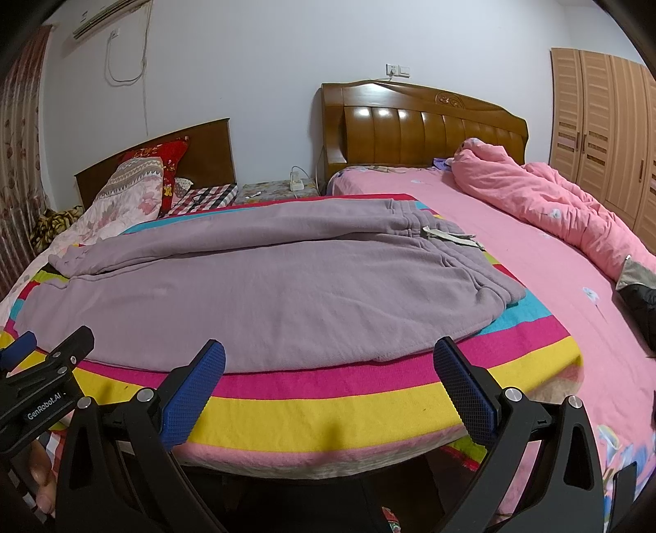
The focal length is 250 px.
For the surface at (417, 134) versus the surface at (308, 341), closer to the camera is the surface at (308, 341).
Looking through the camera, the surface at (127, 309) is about 12.1 inches away.
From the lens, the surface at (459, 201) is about 38.4 inches away.
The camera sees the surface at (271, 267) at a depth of 15.4 inches.
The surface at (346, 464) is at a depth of 6.4 inches.
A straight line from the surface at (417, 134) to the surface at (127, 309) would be 73.0 inches long.
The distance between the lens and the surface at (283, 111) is 57.5 inches.
